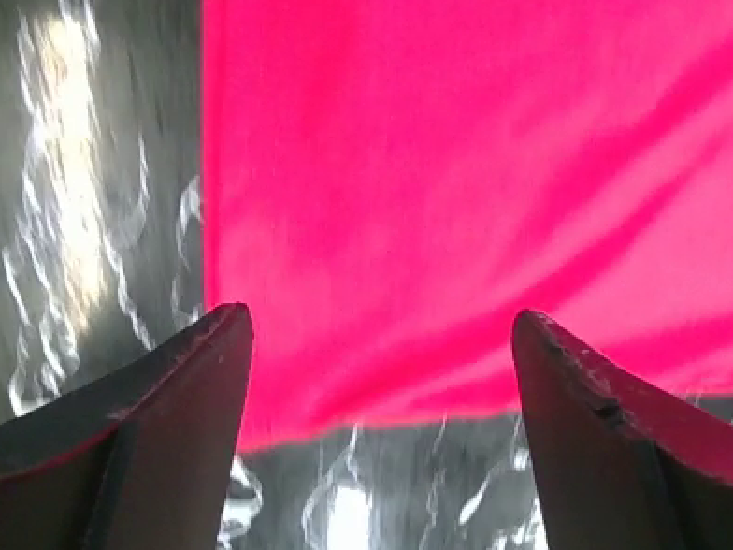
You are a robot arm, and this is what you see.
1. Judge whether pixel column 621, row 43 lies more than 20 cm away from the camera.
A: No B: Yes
B
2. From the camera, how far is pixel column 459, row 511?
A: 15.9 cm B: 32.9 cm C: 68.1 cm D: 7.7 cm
B
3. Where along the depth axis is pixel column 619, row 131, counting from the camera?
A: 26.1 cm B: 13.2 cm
A
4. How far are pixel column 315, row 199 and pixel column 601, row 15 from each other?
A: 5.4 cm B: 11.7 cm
B
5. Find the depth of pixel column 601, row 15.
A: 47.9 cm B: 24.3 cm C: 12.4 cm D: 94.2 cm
B
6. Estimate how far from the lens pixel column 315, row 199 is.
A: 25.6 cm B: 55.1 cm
A
